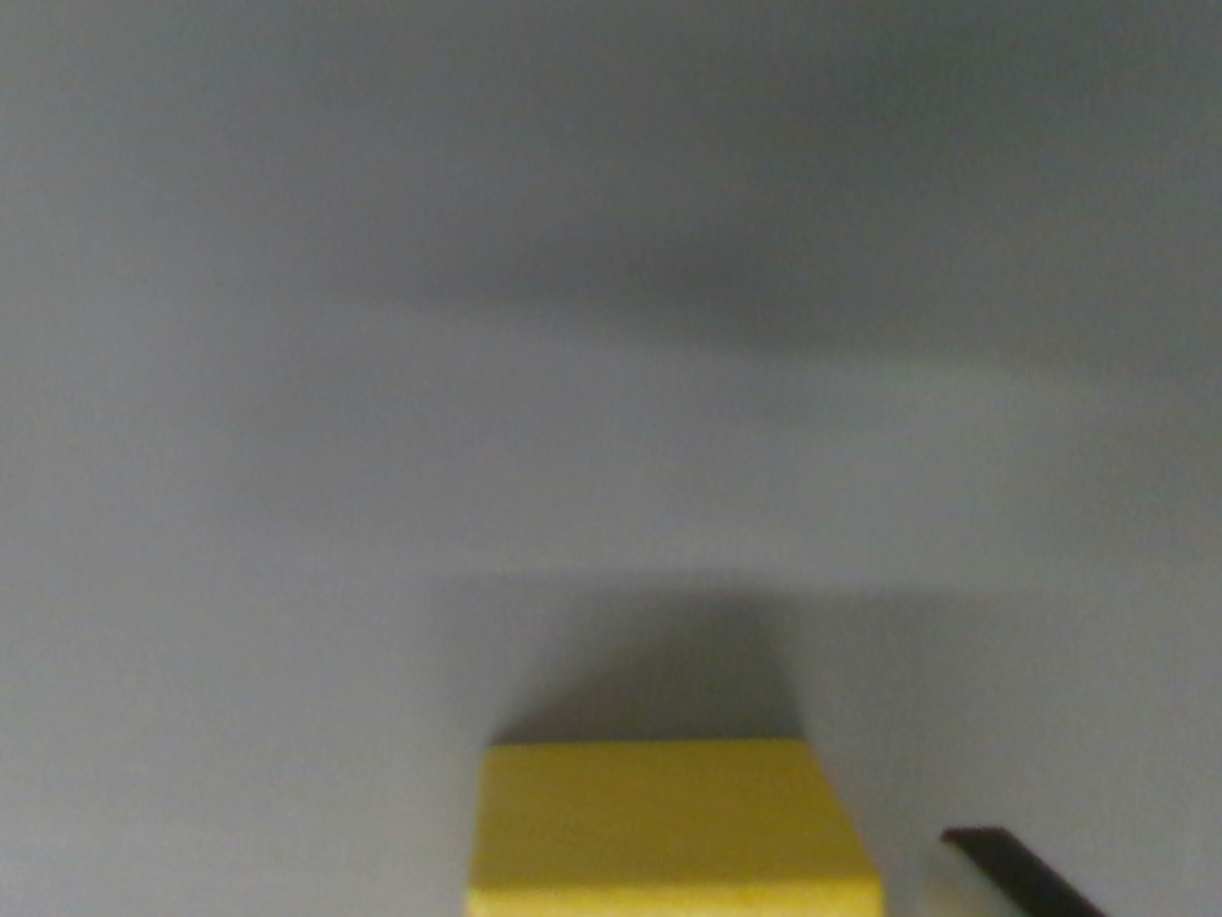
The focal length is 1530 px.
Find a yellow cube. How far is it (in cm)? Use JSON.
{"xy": [676, 827], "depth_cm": 18.0}
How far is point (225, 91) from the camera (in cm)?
20.2
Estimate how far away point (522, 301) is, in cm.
20.3
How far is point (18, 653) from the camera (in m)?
0.210
